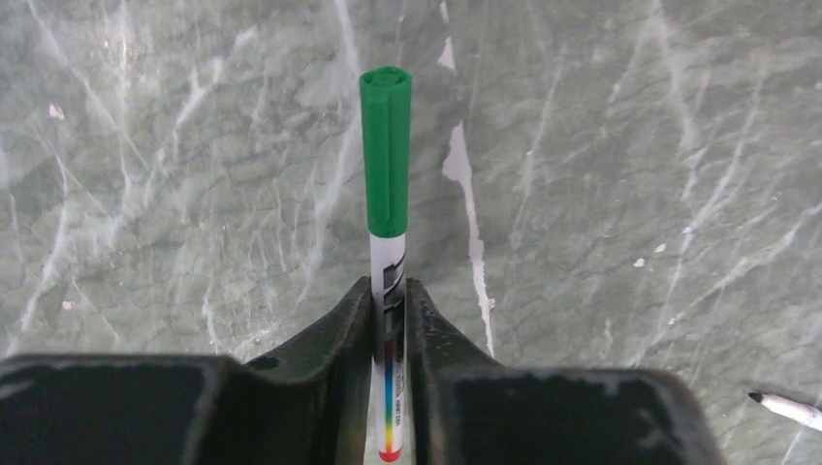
Fingertips to the white pen located at (795, 411): how far?
Answer:
about 21.3 cm
